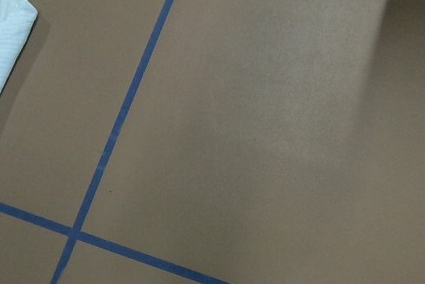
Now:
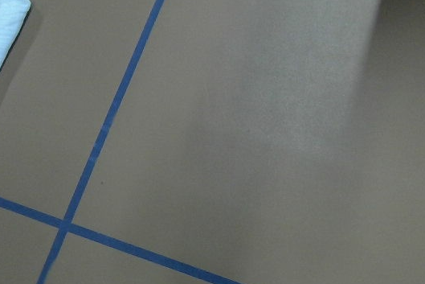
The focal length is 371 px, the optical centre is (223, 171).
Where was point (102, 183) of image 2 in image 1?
[110, 191]
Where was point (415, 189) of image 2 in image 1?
[419, 196]
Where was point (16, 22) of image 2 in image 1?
[23, 31]
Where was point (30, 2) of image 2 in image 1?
[36, 11]
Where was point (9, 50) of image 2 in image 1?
[16, 59]
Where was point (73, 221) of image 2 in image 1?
[82, 229]
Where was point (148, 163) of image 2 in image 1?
[155, 172]
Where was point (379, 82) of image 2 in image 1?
[383, 90]
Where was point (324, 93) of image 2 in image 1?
[329, 101]
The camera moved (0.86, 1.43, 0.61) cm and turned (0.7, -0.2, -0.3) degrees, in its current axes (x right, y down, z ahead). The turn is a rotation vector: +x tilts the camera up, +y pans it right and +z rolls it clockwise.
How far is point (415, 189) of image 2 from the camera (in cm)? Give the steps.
In image 1: (419, 196)
Lens distortion: small
Without the rotation = (419, 196) rotated by (-0.7, 0.2, 0.3) degrees = (421, 202)
Disparity in y = 202 - 189 = 13 px
Pixels from centre = 202 - 171 = 31 px
Depth = (focal length · move down - pixels from centre · move ahead) / disparity = (371 · 1.43 - 31 · 0.61) / 13 = (530.53 - 18.91) / 13 = 511.62 / 13 = 39.4 cm
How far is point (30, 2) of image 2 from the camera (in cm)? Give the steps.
In image 1: (36, 11)
Lens distortion: small
Without the rotation = (36, 11) rotated by (-0.7, 0.2, 0.3) degrees = (39, 16)
Disparity in y = 16 - 2 = 14 px
Pixels from centre = 16 - 171 = -155 px
Depth = (focal length · move down - pixels from centre · move ahead) / disparity = (371 · 1.43 - (-155) · 0.61) / 14 = (530.53 - (-94.55)) / 14 = 625.08 / 14 = 44.6 cm
